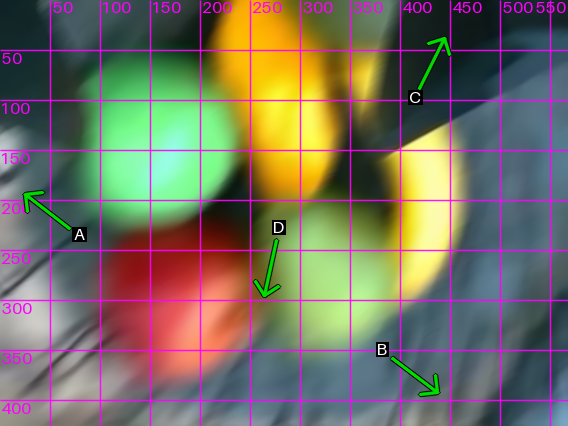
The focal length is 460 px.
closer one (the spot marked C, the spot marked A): the spot marked C
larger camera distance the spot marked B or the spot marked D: the spot marked B
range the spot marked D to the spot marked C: 16.1 cm
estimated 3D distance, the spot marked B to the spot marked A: 29.5 cm
